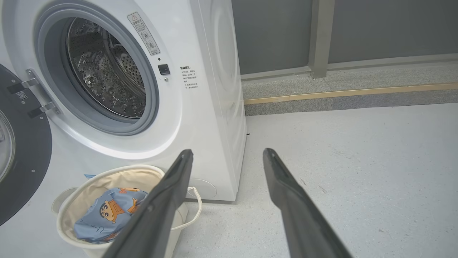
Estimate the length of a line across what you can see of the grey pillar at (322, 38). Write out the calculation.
True size ≈ 11.3 cm
Edges: (310, 38), (330, 39)
Size in pixels = √((330 − 310)² + (39 − 38)²) = 20 px
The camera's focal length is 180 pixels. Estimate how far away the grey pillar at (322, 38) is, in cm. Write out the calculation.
Depth = focal length × true size ÷ size in pixels = 180 × 11.3 ÷ 20 = 101.7 cm
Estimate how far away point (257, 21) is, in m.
1.10
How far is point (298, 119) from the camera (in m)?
1.02
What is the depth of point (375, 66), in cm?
110.5
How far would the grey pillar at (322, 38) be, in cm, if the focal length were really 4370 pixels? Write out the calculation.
Depth = focal length × true size ÷ size in pixels = 4370 × 11.3 ÷ 20 = 2469.1 cm
